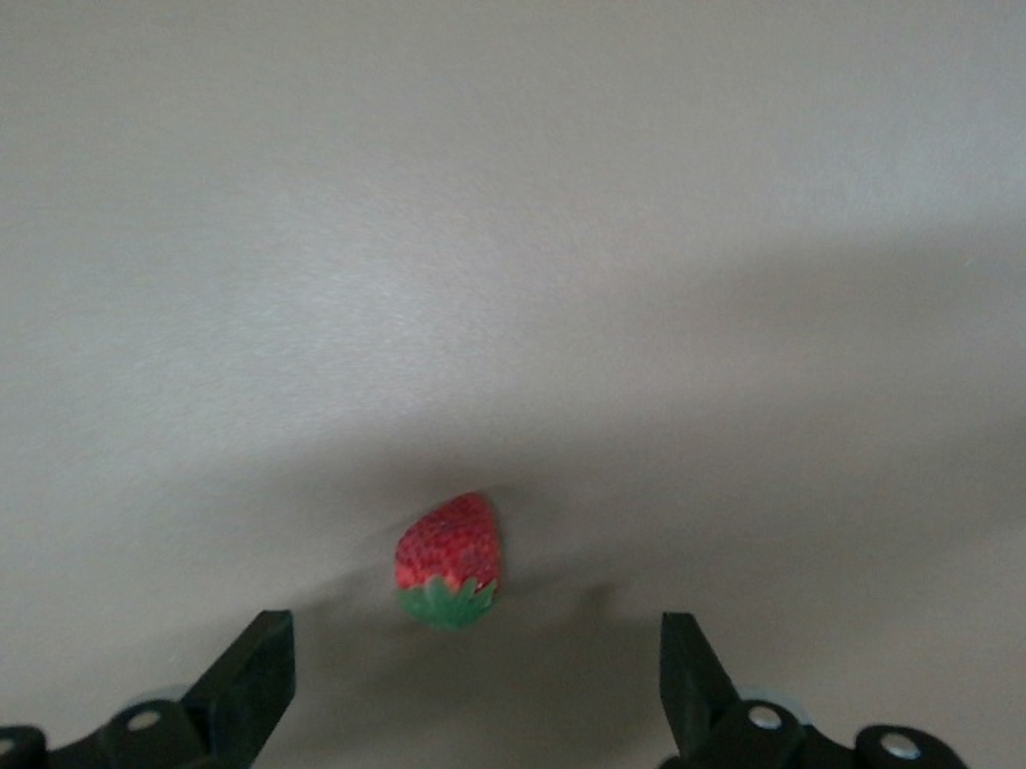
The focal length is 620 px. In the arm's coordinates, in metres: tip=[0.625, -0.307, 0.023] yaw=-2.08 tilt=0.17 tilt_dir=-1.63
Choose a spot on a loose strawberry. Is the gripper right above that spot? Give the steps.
Loose strawberry: pixel (451, 558)
Where the gripper would land: (476, 617)
Error right in the picture ~ -0.007 m
Error up in the picture ~ 0.017 m
Picture right, in the arm's axes = (cos(yaw), sin(yaw)) = (cos(-2.08), sin(-2.08)) = (-0.487, -0.873)
Picture up, in the arm's axes = (-sin(yaw), cos(yaw)) = (0.873, -0.487)
Move = error right * picture right + error up * picture up = -0.007 * (-0.487, -0.873) + 0.017 * (0.873, -0.487) = (0.018, -0.002) m
Goal = tip + move = (0.625, -0.307) + (0.018, -0.002) = (0.643, -0.309) m
Distance to move = sqrt(0.018**2 + (-0.002)**2) = 0.018 m
Lined up (within 0.02 m)? 0.018 < 0.02, so yes
